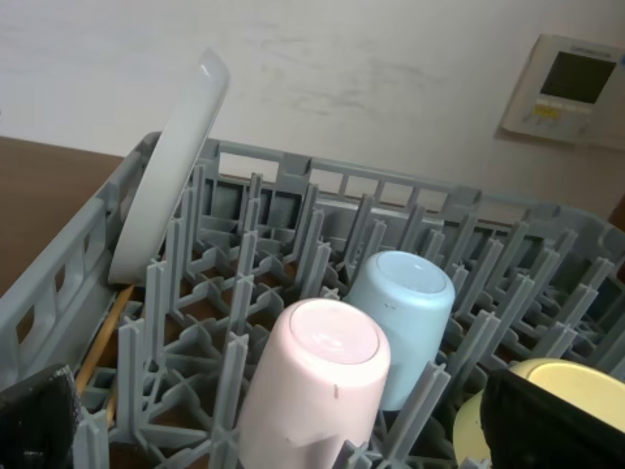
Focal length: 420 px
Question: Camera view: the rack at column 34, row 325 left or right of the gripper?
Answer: left

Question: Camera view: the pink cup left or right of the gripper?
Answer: right

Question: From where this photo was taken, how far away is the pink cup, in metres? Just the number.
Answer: 0.184

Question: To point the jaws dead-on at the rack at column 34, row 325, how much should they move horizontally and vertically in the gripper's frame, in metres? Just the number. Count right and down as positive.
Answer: (-0.129, 0.065)

